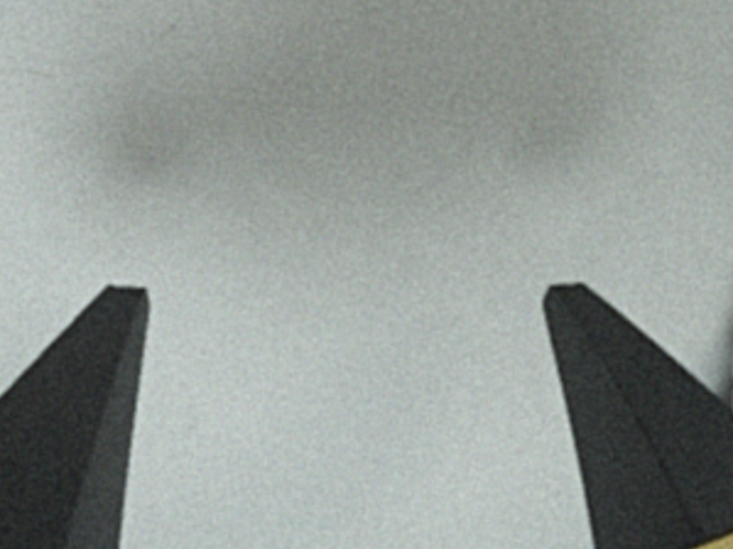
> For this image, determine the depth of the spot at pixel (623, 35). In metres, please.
Around 0.106 metres.
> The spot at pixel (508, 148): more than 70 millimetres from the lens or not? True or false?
True.
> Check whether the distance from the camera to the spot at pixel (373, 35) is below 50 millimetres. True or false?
False.
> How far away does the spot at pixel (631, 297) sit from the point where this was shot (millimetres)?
Around 126 millimetres.
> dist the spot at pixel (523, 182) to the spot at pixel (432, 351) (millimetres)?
Around 39 millimetres.
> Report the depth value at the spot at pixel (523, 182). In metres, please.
Around 0.111 metres.
